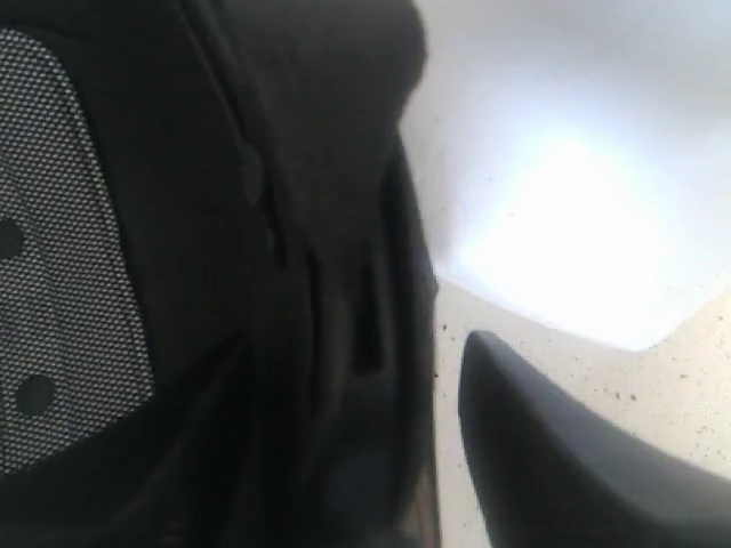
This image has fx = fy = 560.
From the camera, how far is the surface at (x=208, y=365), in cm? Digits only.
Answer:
9.7
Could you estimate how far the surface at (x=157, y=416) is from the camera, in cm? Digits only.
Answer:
8.0
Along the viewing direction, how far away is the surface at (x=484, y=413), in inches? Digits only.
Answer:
4.0
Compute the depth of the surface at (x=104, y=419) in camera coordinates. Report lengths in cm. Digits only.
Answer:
16.4
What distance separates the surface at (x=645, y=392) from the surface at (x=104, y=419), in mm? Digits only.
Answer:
174
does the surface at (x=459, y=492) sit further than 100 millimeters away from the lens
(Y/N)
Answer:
Y.
